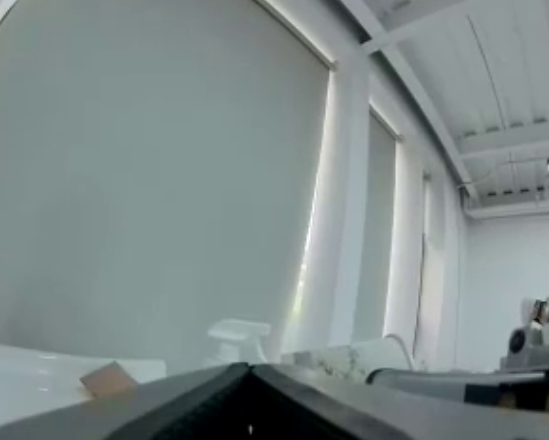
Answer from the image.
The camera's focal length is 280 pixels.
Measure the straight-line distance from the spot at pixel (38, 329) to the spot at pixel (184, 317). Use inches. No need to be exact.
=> 19 inches.
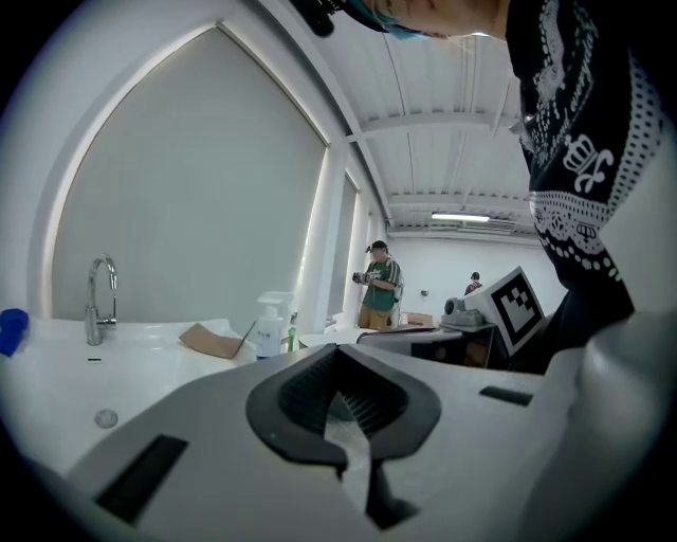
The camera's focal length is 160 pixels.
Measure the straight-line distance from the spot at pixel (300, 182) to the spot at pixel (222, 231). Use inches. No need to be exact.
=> 34 inches.
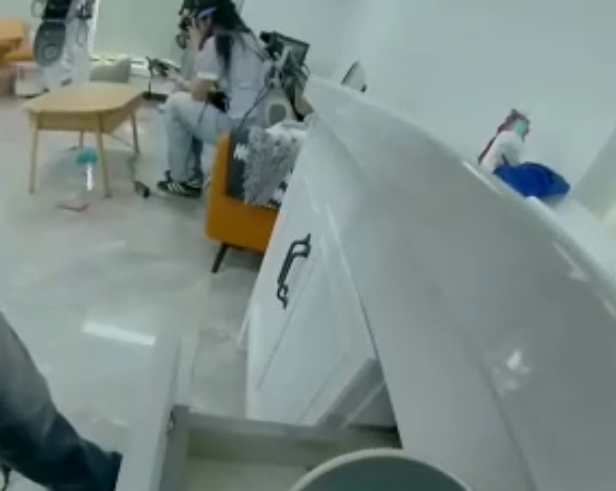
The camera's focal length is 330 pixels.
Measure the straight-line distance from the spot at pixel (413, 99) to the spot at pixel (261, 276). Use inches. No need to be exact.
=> 42 inches.
